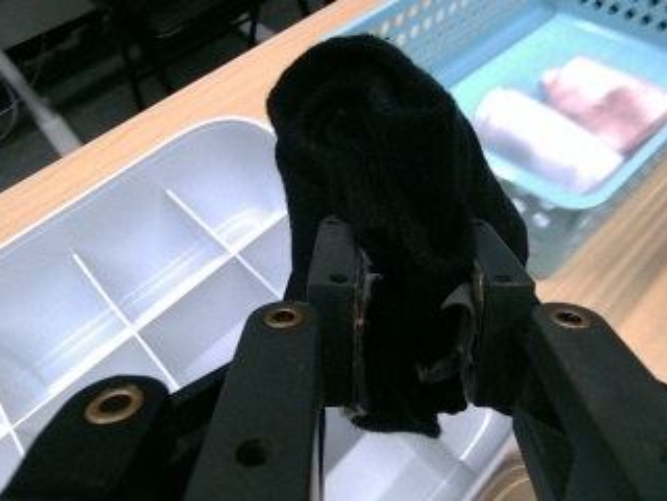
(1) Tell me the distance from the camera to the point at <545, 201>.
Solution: about 20.4 cm
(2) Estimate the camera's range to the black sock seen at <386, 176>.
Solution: about 9.0 cm
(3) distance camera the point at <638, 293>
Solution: about 25.5 cm
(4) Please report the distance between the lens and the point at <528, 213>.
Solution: about 23.6 cm
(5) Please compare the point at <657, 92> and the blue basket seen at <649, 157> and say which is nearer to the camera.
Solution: the blue basket seen at <649, 157>
